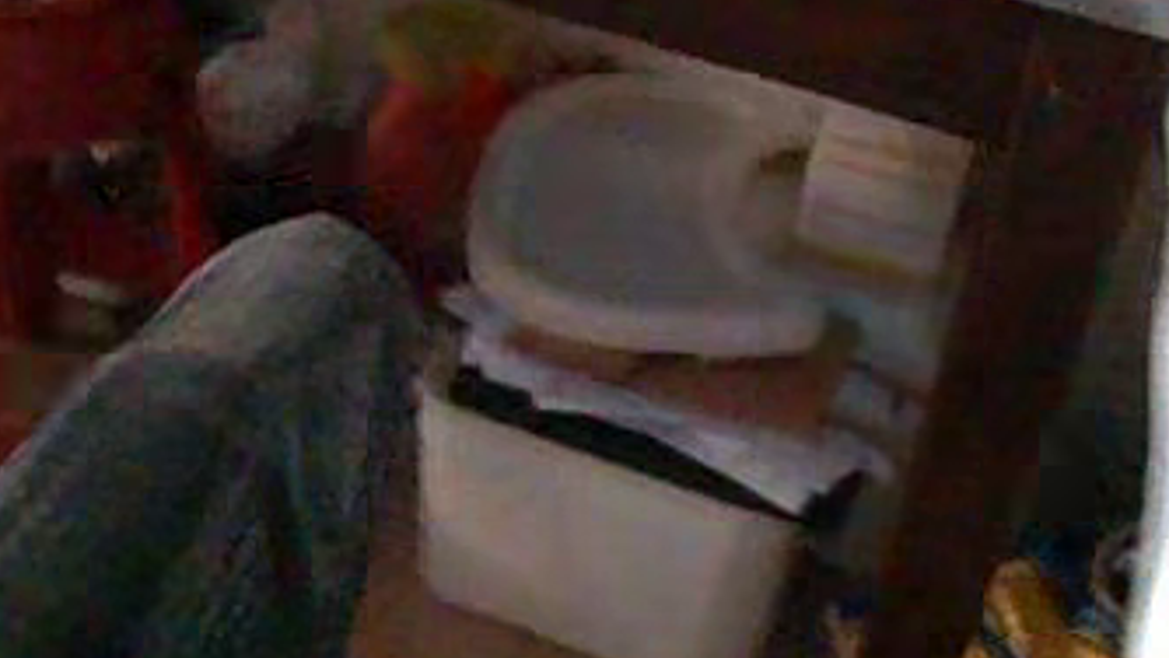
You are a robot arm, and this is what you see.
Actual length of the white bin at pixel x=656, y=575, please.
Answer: 0.289 metres
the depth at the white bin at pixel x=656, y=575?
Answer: 1.074 metres
